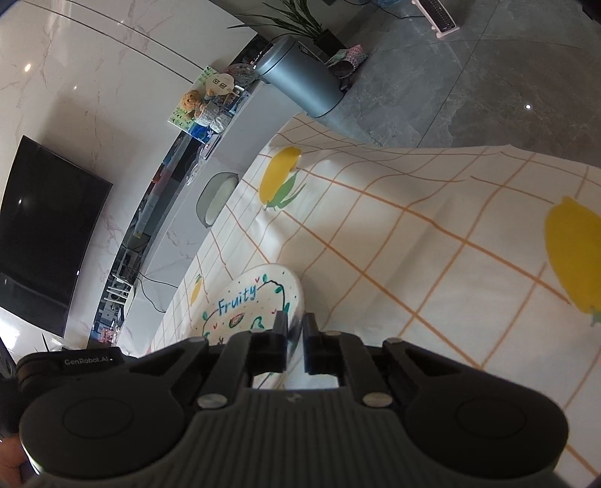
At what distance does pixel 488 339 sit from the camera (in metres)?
0.107

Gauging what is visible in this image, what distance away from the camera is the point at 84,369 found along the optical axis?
12.2cm

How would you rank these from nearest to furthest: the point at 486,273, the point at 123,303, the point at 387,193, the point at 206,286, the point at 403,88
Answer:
the point at 486,273 → the point at 387,193 → the point at 206,286 → the point at 403,88 → the point at 123,303

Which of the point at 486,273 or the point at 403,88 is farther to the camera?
the point at 403,88

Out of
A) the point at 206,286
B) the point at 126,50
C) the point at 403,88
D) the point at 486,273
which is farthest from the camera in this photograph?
the point at 126,50

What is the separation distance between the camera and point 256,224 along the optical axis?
331 millimetres

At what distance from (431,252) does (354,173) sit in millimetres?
112

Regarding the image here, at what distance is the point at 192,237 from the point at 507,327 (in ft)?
4.854

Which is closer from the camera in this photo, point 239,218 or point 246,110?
point 239,218

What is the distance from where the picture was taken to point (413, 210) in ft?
0.542

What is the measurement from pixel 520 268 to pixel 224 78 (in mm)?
1595

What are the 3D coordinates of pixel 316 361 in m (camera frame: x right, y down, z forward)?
(0.007, 0.038, 0.093)

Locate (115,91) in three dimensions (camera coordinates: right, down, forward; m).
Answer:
(-0.991, -0.883, 1.115)

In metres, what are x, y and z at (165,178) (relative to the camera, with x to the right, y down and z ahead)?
(-0.764, -0.437, 1.491)

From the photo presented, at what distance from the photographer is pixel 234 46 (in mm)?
1270

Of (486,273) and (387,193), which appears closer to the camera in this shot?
(486,273)

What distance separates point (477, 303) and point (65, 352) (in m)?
0.228

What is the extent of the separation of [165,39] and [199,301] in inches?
61.19

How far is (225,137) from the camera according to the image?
50.35 inches

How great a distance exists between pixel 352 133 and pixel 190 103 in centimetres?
87.0

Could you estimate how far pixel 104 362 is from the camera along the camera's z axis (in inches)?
5.30

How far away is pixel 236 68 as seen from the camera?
1.309 metres

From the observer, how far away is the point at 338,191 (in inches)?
9.35
